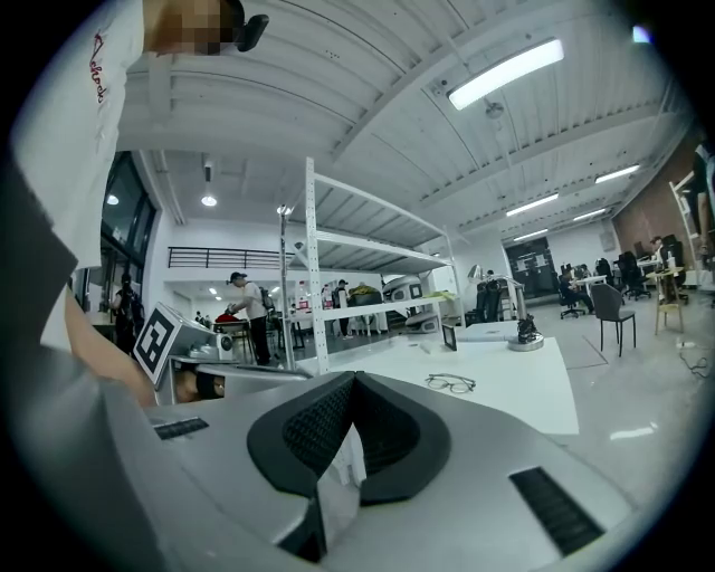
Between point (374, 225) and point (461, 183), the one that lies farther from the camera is point (461, 183).
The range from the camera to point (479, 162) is 1.90 m.
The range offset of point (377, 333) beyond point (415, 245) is 1.91 m.
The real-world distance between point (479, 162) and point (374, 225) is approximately 2.11 m.
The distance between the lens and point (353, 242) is 1.00 m.
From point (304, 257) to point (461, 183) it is 2.87 m.
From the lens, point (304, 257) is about 0.93 m away.
